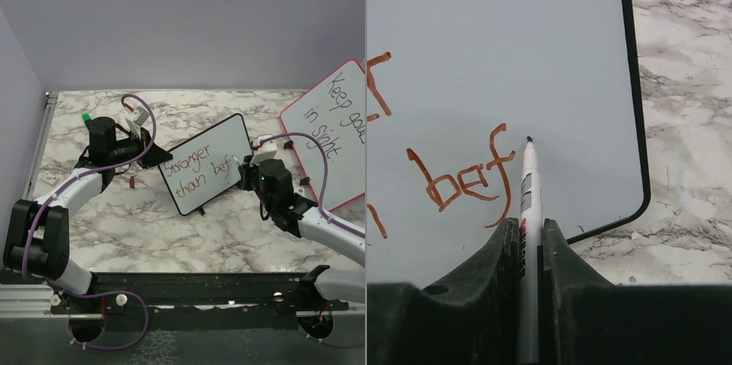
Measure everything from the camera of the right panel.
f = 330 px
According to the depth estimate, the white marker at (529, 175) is 16.8 centimeters from the camera.
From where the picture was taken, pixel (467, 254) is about 24.0 centimeters away.
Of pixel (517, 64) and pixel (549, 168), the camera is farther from pixel (549, 168).
